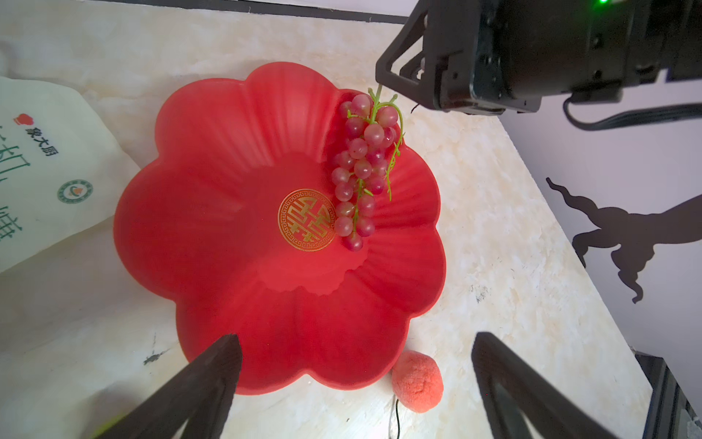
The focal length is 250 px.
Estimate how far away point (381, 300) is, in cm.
21.7
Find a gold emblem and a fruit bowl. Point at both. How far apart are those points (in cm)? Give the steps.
Gold emblem: pixel (307, 220), depth ≈ 23.8 cm
Fruit bowl: pixel (213, 213), depth ≈ 19.5 cm
Offset across the image ≈ 6.7 cm
Depth offset = 23.8 − 19.5 = 4.3 cm
Total distance = √(offset across the image² + depth offset²) = √(6.7² + 4.3²) = 8.0 cm
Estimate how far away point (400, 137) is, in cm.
25.4
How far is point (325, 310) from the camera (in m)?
0.210
